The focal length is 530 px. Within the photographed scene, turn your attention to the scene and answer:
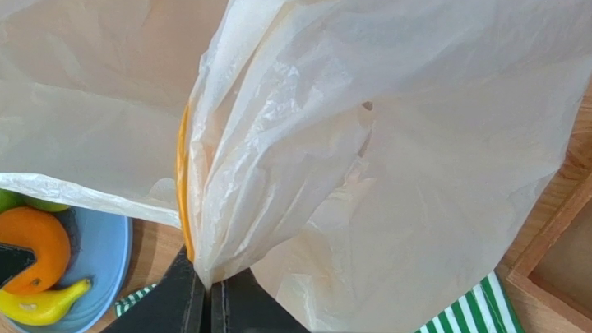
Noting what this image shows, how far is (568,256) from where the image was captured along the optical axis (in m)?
0.32

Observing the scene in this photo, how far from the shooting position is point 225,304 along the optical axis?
0.10 metres

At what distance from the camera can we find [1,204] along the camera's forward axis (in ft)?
1.42

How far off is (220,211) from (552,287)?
26.6 cm

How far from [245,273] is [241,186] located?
0.062 ft

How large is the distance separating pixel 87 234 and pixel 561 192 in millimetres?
363

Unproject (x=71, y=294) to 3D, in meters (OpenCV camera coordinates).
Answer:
(-0.197, 0.113, 0.437)

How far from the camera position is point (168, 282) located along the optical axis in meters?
0.11

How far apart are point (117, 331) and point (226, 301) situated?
2.2cm

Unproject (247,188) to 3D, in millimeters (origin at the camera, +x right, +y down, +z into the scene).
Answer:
(-10, 5, 112)

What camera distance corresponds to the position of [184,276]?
11.0 cm

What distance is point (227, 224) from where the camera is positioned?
0.11m

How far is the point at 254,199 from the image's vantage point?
113 millimetres

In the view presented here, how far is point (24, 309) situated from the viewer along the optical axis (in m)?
0.43

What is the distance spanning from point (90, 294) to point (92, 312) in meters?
0.02

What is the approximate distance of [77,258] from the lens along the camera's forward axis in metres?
0.46

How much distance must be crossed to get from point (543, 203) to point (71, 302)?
0.37 metres

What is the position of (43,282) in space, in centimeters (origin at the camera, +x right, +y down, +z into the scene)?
(-21.5, 9.9, 42.0)
